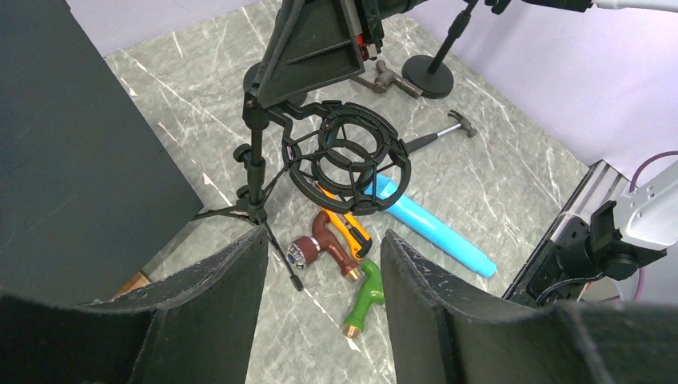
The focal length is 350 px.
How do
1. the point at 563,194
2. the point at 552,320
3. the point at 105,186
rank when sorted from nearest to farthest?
the point at 552,320, the point at 105,186, the point at 563,194

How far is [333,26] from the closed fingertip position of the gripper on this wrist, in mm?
161

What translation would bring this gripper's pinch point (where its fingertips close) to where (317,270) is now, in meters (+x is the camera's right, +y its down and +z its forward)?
(-0.022, 0.086, 0.324)

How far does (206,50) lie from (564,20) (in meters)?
0.652

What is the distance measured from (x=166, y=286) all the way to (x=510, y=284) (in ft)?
1.831

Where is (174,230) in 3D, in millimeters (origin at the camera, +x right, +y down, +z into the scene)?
(-199, 43, 418)

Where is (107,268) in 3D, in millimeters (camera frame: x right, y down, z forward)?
(-242, 78, 359)

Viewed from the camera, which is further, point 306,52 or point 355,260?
point 355,260

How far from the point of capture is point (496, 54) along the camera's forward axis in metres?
0.746

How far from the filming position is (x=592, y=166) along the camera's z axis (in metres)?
0.717

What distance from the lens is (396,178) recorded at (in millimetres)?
573

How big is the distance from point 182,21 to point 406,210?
514 millimetres

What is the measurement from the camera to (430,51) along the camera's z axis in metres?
0.753

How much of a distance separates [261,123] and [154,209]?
0.191m

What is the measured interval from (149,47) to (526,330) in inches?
27.28

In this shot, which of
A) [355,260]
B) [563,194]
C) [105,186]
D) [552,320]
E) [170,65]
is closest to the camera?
[552,320]

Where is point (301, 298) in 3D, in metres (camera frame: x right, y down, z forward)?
(-0.049, 0.136, 0.451)

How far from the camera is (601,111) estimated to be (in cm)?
66.5

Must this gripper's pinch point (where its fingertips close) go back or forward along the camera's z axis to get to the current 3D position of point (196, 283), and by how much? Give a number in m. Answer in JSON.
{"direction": "back", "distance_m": 0.065}

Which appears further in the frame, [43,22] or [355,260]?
[355,260]

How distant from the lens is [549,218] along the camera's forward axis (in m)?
0.614

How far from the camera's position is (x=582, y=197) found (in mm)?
651

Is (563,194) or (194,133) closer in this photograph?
(194,133)

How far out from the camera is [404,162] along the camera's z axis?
270 millimetres

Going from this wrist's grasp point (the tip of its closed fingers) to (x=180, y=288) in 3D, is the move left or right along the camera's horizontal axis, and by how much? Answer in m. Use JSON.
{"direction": "left", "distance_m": 0.031}

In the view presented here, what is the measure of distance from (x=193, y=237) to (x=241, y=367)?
1.250 feet

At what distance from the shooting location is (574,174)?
0.680m
